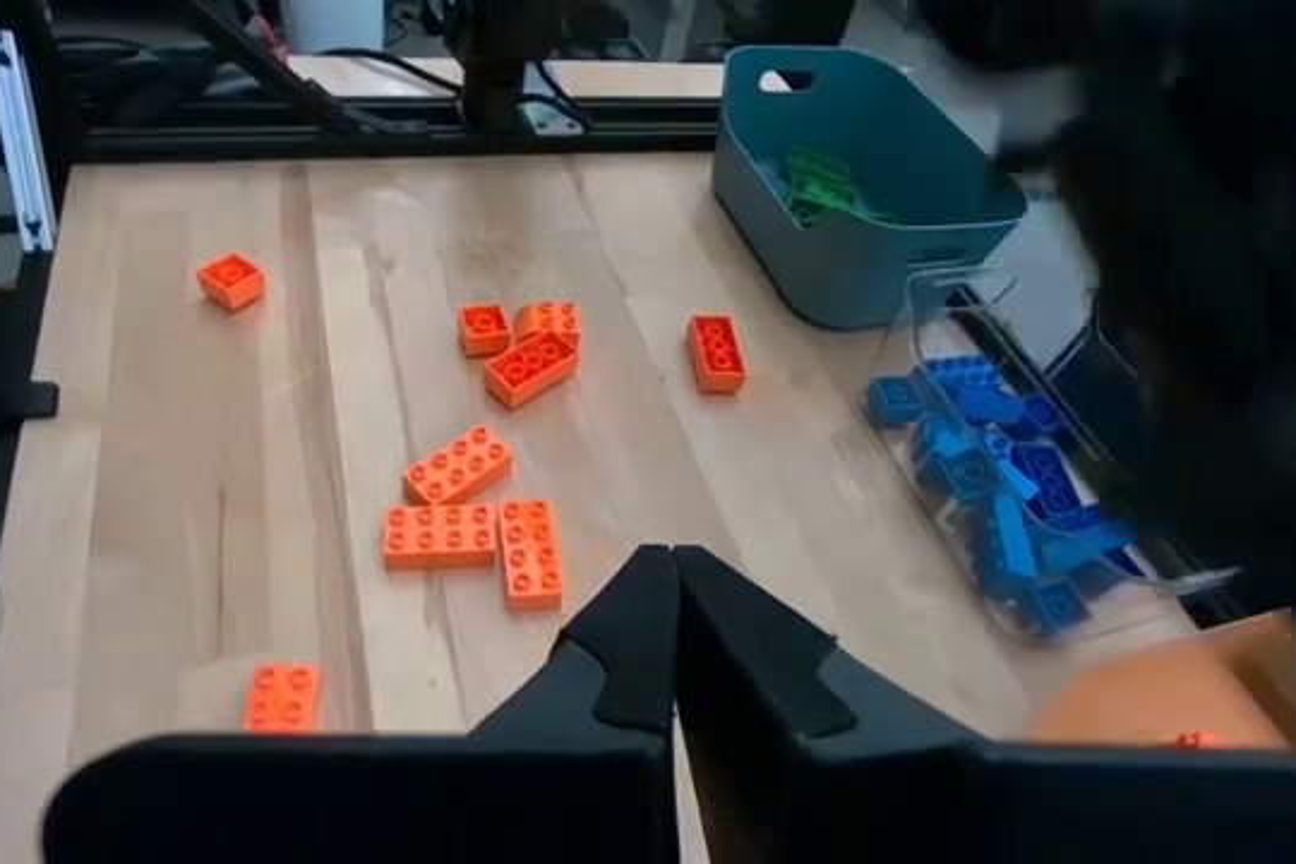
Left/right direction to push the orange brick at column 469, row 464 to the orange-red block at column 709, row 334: right.
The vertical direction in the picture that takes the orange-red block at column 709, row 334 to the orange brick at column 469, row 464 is down.
